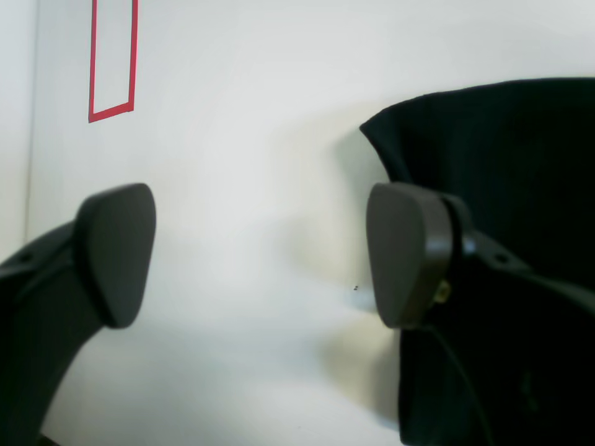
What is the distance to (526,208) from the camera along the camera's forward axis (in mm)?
165

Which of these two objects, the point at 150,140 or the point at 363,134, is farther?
the point at 150,140

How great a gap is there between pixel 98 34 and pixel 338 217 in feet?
1.25

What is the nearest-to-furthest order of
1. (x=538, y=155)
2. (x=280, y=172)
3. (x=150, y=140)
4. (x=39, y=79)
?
1. (x=538, y=155)
2. (x=280, y=172)
3. (x=150, y=140)
4. (x=39, y=79)

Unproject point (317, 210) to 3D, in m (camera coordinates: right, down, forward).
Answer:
(0.013, -0.008, 0.223)

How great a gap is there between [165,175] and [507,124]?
258mm

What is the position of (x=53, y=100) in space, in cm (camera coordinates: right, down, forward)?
(-32.0, -16.1, 41.7)

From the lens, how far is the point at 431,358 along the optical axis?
0.18 metres

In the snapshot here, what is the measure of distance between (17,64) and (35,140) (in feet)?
0.32

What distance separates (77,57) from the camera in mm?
395

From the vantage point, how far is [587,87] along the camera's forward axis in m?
0.15

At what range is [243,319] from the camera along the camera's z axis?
0.814 ft

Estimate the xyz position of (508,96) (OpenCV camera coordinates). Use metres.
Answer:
(0.100, -0.060, 0.169)

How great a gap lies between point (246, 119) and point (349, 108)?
84 millimetres

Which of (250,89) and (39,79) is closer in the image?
(250,89)

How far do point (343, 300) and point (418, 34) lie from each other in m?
0.16

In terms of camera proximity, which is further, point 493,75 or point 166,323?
point 166,323

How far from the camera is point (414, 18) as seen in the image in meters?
0.20

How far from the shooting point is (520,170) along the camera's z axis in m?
0.17

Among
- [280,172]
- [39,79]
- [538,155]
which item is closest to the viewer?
[538,155]

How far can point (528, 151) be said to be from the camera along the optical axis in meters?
0.17

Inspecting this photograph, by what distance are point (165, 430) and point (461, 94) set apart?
0.34 m

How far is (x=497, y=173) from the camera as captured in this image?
0.564 feet
